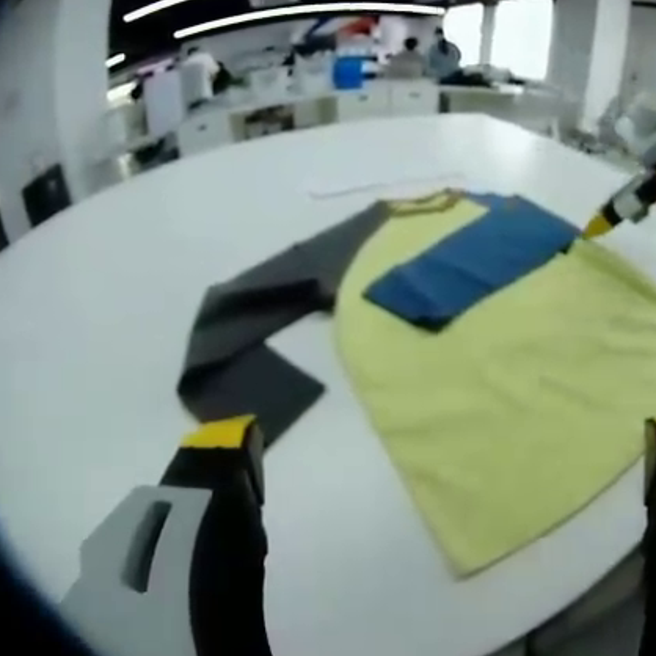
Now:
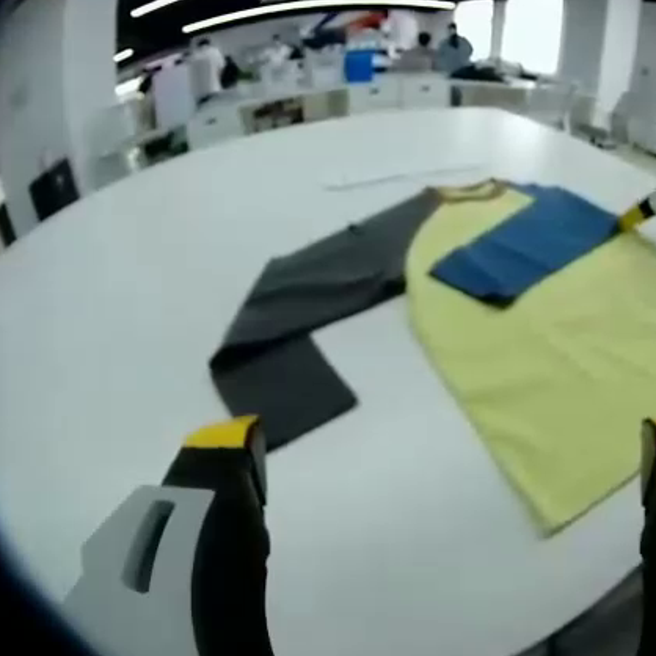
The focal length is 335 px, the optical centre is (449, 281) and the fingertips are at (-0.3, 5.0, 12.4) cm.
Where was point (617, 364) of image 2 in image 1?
[562, 392]
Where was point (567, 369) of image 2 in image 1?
[503, 399]
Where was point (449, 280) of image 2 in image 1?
[381, 302]
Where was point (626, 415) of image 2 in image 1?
[569, 449]
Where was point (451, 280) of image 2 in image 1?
[383, 302]
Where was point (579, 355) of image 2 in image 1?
[519, 382]
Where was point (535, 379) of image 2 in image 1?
[466, 410]
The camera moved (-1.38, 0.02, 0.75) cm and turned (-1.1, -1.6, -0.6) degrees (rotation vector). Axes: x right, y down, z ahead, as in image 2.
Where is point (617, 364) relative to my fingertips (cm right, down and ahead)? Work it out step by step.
Same point in image 1: (562, 392)
Lens distortion: too large to triangulate
Depth ≈ 25.0 cm
Right of the camera ≈ 14.2 cm
Down from the camera ≈ 7.0 cm
Offset = (right, down, depth) - fingertips = (14.2, 7.0, 25.0) - (-0.3, 5.0, 12.4) = (14.5, 2.0, 12.6) cm
Would the fingertips close on that exact spot? no
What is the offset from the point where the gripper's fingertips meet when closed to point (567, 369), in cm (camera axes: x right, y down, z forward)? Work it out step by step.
Same point in image 1: (503, 399)
Lens distortion: too large to triangulate
Depth ≈ 24.6 cm
Right of the camera ≈ 9.3 cm
Down from the camera ≈ 6.9 cm
Offset = (right, down, depth) - fingertips = (9.3, 6.9, 24.6) - (-0.3, 5.0, 12.4) = (9.6, 1.9, 12.2) cm
Would the fingertips close on that exact spot? no
